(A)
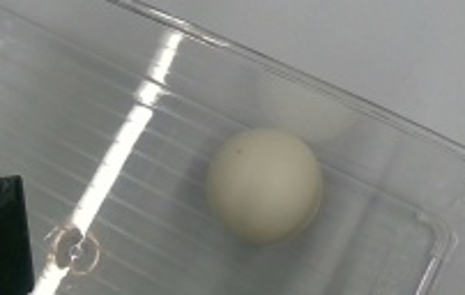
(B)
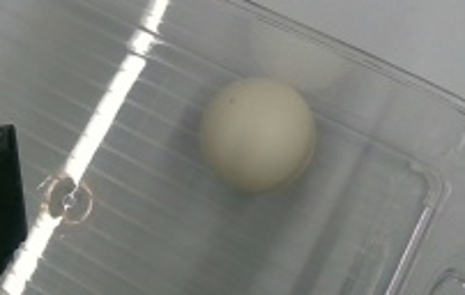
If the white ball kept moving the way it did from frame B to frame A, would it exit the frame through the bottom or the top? the bottom
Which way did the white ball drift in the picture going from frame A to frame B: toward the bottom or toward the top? toward the top
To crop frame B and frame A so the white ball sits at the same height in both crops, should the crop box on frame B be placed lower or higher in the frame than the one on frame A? higher
